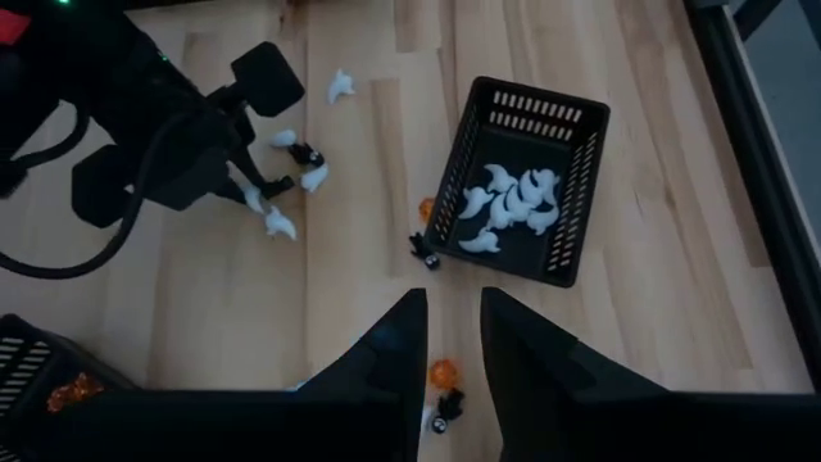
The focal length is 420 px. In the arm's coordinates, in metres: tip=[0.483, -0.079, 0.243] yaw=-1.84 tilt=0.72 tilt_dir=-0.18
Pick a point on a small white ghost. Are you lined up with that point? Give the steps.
Small white ghost: at (340, 87)
Spot straight below the gripper: (447, 359)
Offset right in the picture: about -0.099 m
Offset up in the picture: about 0.255 m
Picture right, in the arm's axes = (cos(yaw), sin(yaw)) = (cos(-1.84), sin(-1.84)) = (-0.266, -0.964)
Picture up, in the arm's axes = (-sin(yaw), cos(yaw)) = (0.964, -0.266)
Move = offset right * picture right + offset up * picture up = -0.099 * (-0.266, -0.964) + 0.255 * (0.964, -0.266) = (0.272, 0.028) m
Target = tip + move = (0.483, -0.079) + (0.272, 0.028) = (0.755, -0.051) m
Distance to move = sqrt(0.272^2 + 0.028^2) = 0.273 m
Lined up (within 0.02 m)? 0.273 >= 0.02, so no
